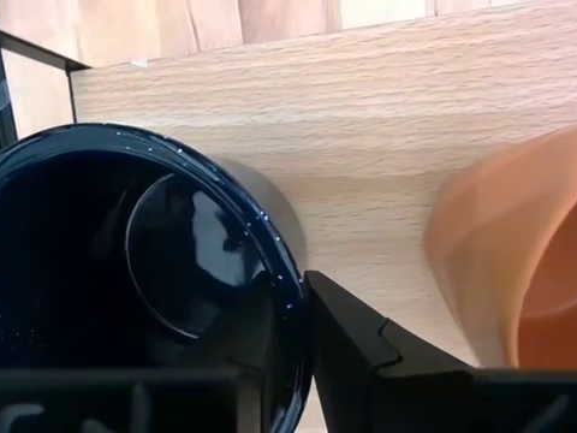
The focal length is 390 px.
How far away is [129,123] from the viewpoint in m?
0.170

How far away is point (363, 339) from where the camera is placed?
69 millimetres

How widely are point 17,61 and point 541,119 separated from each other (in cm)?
27.2

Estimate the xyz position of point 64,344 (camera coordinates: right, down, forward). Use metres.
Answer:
(-0.074, 0.042, 0.122)

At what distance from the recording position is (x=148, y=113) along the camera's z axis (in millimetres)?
169

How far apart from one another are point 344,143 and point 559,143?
87 millimetres

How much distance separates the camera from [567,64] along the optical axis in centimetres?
15.2

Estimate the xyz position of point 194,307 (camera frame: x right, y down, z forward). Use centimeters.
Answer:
(-3.6, 3.4, 14.4)

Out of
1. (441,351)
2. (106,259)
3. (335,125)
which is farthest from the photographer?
(335,125)

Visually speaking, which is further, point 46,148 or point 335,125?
point 335,125

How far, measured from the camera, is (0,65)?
22.1 cm

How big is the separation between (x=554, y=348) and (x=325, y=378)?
0.325 ft

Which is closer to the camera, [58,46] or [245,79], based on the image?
[245,79]

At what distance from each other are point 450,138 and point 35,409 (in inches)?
6.31

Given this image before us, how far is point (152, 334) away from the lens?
141 mm

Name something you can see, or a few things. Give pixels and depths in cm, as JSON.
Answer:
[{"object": "orange mug", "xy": [561, 265], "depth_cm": 15.4}]

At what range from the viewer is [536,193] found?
0.077 meters

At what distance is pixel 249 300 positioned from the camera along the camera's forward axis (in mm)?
83
